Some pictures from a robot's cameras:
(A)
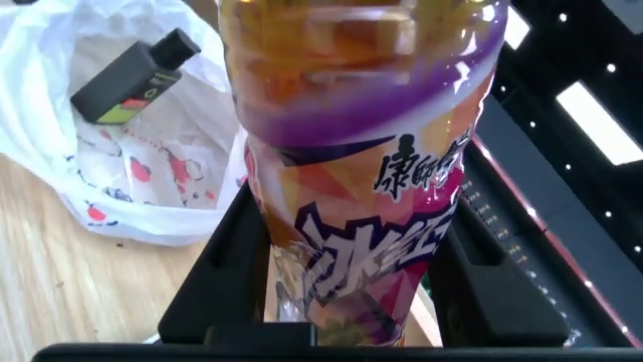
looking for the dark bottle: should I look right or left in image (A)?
left

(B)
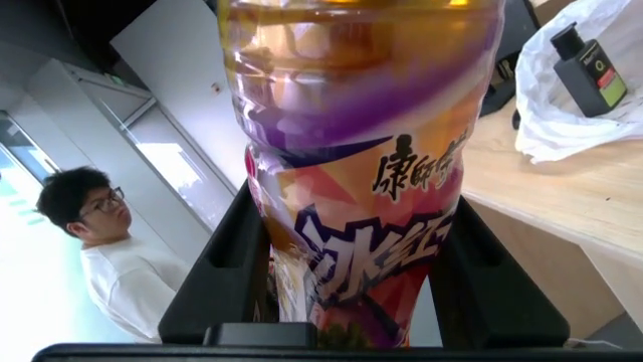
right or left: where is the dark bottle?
right

